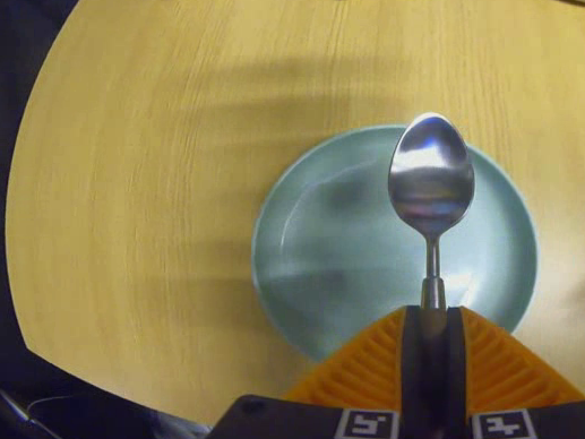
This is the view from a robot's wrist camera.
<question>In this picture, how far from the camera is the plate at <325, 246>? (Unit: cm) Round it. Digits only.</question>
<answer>27</answer>
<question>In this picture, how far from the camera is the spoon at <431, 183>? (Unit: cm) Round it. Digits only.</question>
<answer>14</answer>
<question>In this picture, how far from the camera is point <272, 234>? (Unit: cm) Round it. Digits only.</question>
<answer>27</answer>
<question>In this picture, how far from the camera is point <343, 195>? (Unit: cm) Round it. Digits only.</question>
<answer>27</answer>
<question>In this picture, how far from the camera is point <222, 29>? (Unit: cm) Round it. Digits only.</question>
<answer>34</answer>
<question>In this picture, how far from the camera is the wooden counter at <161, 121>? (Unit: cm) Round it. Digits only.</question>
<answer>33</answer>
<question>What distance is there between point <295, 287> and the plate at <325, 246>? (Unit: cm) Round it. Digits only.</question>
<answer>4</answer>
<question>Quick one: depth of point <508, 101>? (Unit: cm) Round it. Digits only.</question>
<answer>26</answer>
